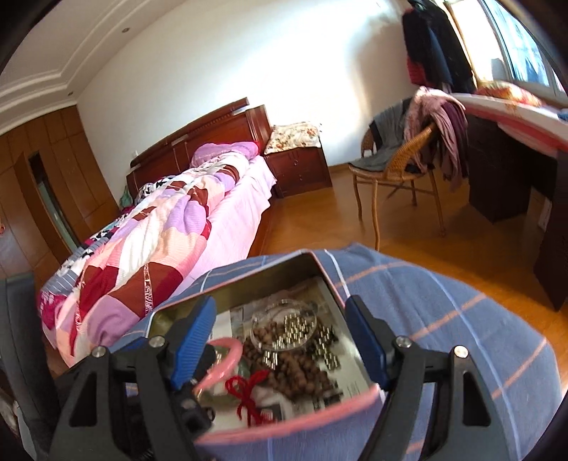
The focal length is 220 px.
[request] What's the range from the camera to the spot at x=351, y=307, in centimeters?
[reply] 9.7 centimeters, roughly.
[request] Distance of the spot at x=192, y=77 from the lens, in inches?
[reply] 69.2 inches from the camera.
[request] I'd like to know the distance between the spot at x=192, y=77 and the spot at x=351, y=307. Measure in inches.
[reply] ~104.8 inches
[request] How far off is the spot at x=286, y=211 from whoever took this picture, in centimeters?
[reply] Approximately 185.1 centimeters.
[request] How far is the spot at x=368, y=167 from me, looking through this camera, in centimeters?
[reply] Estimated at 98.5 centimeters.
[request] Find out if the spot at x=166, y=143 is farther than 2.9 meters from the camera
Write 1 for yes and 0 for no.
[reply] 0
